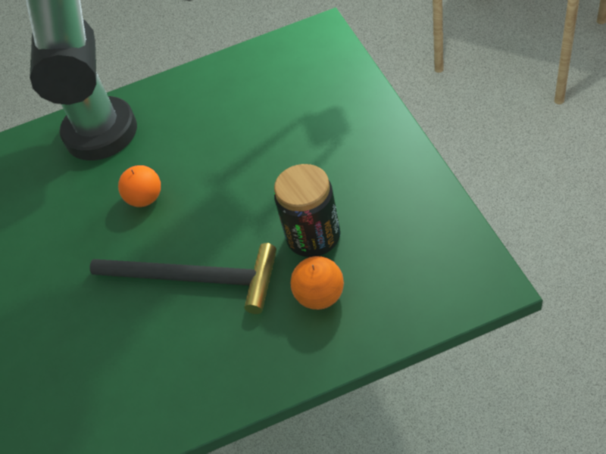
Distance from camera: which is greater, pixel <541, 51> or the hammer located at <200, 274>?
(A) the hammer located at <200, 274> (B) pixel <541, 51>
(B) pixel <541, 51>

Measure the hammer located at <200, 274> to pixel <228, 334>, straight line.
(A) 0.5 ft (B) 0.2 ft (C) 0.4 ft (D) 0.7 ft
(C) 0.4 ft

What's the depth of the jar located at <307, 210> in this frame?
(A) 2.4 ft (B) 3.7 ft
(B) 3.7 ft

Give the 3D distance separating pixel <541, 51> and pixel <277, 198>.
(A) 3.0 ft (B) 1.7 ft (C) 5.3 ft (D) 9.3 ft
(C) 5.3 ft

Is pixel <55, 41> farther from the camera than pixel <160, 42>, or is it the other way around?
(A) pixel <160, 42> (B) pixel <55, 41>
(A) pixel <160, 42>

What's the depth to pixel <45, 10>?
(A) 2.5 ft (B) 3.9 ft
(B) 3.9 ft

